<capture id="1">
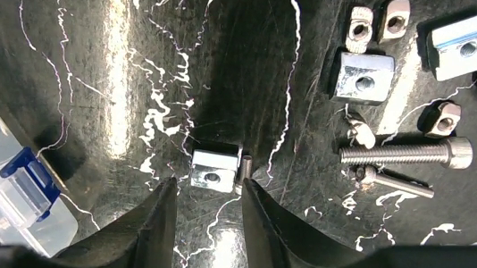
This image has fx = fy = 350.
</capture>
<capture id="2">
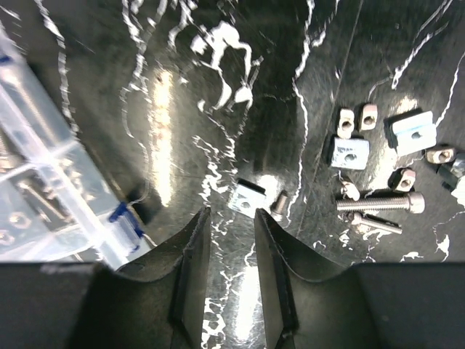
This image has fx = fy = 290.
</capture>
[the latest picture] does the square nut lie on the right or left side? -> right
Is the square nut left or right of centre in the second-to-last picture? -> right
